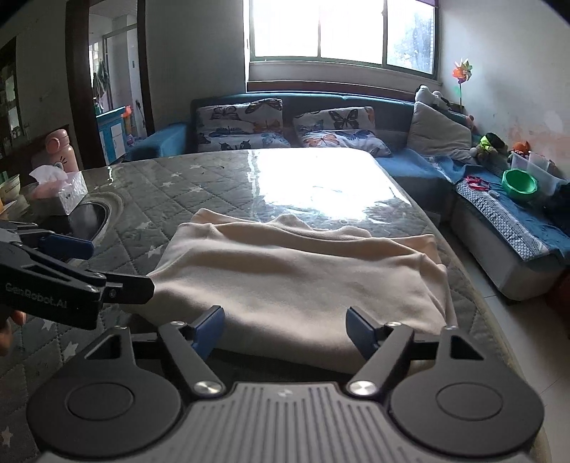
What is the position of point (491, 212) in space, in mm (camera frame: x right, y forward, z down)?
(1092, 1074, -184)

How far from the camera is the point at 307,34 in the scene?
2025 millimetres

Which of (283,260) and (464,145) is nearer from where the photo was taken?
(283,260)

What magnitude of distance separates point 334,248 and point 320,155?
36.1cm

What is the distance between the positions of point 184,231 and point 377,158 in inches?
62.33

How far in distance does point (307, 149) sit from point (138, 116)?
412.9 cm

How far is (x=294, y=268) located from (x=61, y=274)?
0.177 m

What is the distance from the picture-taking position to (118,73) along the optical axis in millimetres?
2873

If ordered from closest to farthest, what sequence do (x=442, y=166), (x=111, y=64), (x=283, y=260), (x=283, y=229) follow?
(x=283, y=260) < (x=283, y=229) < (x=442, y=166) < (x=111, y=64)

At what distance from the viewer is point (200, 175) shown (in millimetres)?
469

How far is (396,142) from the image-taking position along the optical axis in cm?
179.7

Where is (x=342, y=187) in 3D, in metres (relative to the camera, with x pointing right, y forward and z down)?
(0.092, 0.411, -0.095)

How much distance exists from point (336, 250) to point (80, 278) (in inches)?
8.27

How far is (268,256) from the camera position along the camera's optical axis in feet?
0.765

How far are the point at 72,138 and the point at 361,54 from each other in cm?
300.8

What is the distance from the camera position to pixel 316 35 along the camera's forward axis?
203.1cm

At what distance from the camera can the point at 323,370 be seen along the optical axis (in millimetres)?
172

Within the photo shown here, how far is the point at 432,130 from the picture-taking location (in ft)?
5.542

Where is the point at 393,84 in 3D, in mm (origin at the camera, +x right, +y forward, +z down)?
(1132, 2211, -1702)

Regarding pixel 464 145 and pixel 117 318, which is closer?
pixel 117 318

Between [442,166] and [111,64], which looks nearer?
[442,166]

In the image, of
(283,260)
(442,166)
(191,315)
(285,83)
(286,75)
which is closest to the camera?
(191,315)

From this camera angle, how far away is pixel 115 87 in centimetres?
297.5
